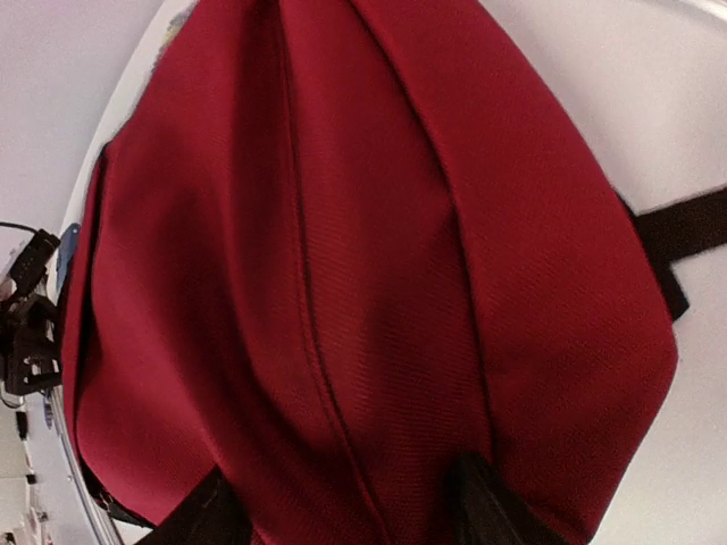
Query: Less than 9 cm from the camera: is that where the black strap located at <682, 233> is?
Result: No
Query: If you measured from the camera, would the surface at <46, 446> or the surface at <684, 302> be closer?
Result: The surface at <684, 302>
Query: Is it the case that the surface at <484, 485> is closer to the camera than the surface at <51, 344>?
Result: Yes
